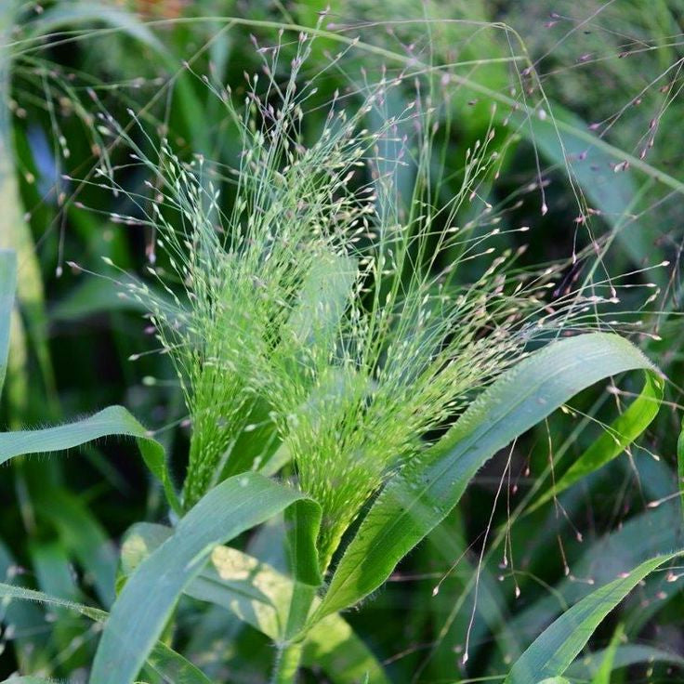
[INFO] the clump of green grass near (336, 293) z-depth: 38.4 cm
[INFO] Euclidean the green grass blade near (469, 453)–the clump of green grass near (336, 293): 6.1 cm
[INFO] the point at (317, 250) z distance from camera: 37.6 cm
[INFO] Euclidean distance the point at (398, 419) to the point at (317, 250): 5.4 cm
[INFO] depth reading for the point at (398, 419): 35.9 cm
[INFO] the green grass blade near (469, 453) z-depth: 36.2 cm
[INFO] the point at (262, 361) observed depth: 36.4 cm
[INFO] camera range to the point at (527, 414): 35.5 cm
